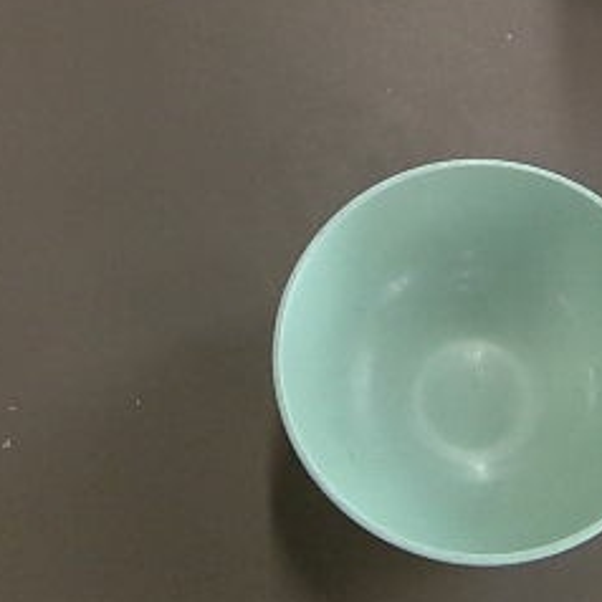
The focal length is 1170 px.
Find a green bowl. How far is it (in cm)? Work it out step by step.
Location: (481, 362)
Edge pixels: (481, 160), (481, 562)
Apparent span = 562 - 160 = 402 px
Physical span ~ 13.2 cm
Depth = focal length * physical span / apparent span = 1170 * 13.2 / 402 = 38.4 cm
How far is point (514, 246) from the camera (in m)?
0.41
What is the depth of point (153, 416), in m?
0.42
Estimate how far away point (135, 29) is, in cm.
47.9
